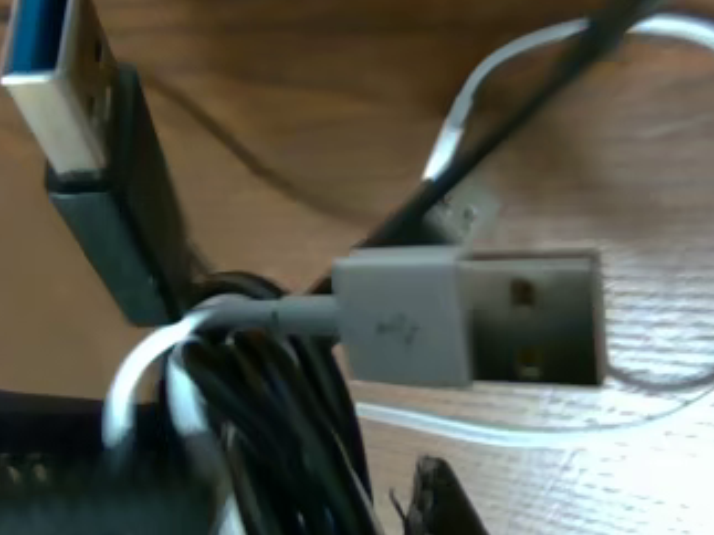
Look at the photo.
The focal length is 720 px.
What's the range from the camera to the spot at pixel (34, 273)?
36.1 centimeters
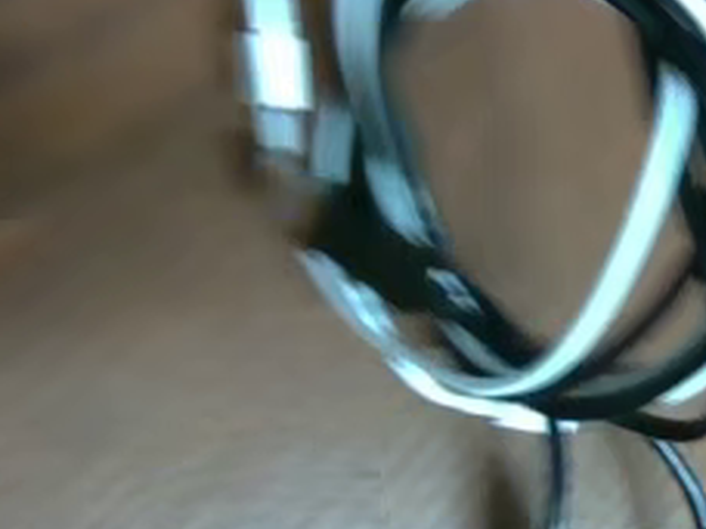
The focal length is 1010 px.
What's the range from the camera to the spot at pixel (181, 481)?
20.7 centimeters
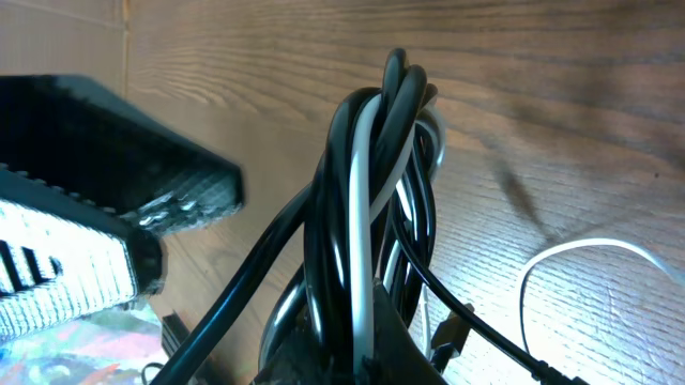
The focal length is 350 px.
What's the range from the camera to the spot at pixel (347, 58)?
28.9 centimeters
